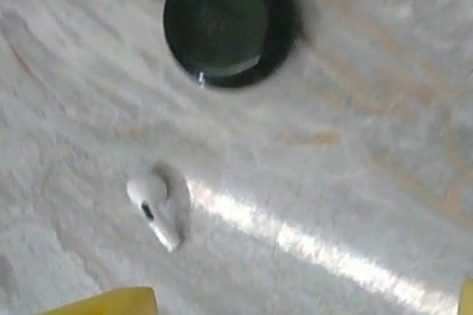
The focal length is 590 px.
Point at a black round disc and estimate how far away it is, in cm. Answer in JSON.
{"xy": [231, 20], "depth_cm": 19.9}
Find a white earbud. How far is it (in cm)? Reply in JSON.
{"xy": [146, 193], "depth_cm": 24.0}
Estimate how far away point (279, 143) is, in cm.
21.8
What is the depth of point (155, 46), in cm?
23.4
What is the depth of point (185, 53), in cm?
20.8
